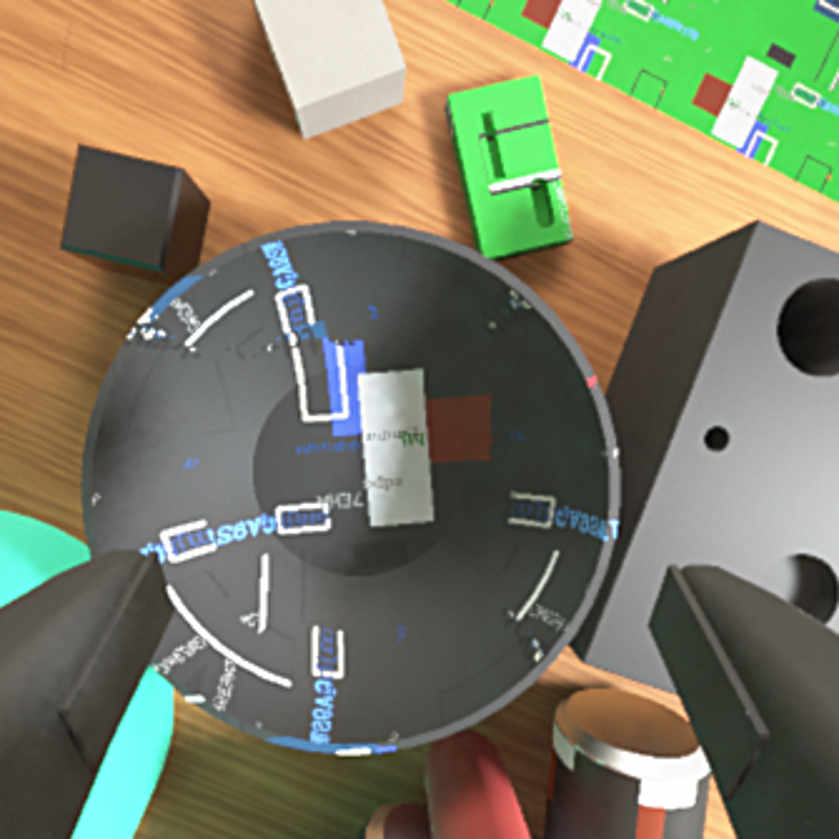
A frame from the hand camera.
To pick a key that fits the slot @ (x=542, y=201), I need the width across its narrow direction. roughly 0.3 inches
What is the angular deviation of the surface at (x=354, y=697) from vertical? roughly 25°
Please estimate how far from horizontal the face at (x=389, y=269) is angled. roughly 64°
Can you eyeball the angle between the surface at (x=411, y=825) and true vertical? roughly 0°
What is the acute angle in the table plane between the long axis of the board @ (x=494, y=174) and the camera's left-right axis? roughly 77°
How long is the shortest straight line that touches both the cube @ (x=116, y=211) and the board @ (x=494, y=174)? roughly 3.7 inches
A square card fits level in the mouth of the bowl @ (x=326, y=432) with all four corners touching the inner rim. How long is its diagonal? roughly 6.0 inches
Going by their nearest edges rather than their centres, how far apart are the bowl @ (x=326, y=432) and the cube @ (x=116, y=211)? roughly 0.8 inches
